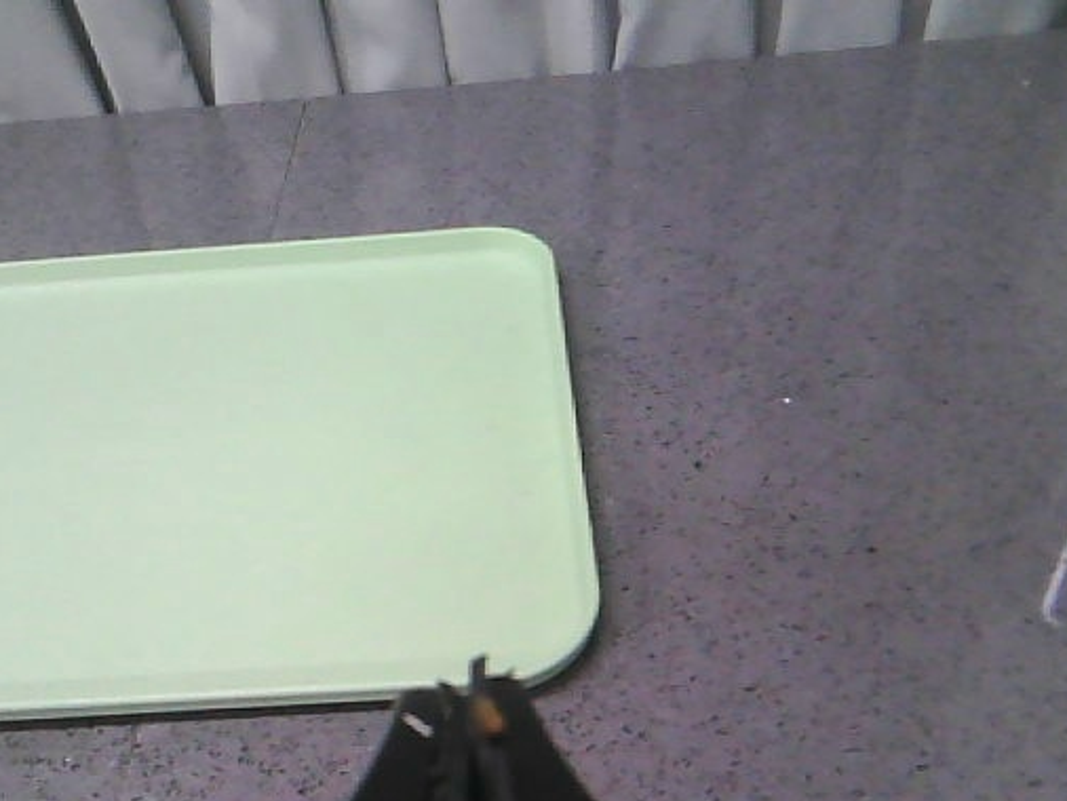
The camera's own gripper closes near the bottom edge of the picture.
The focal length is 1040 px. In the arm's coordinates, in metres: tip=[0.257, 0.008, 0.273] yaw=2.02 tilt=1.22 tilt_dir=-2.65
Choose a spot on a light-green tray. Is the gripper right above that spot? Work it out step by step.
Light-green tray: at (178, 477)
Spot straight below the gripper: below the picture
Error right in the picture ~ -0.126 m
Error up in the picture ~ 0.235 m
Picture right, in the arm's axes = (cos(yaw), sin(yaw)) = (cos(2.02), sin(2.02)) = (-0.434, 0.901)
Picture up, in the arm's axes = (-sin(yaw), cos(yaw)) = (-0.901, -0.434)
Move = error right * picture right + error up * picture up = -0.126 * (-0.434, 0.901) + 0.235 * (-0.901, -0.434) = (-0.157, -0.216) m
New position = tip + move = (0.257, 0.008) + (-0.157, -0.216) = (0.100, -0.208) m
Length of the move = sqrt((-0.157)**2 + (-0.216)**2) = 0.267 m
Lined up (within 0.02 m)? 0.267 >= 0.02, so no
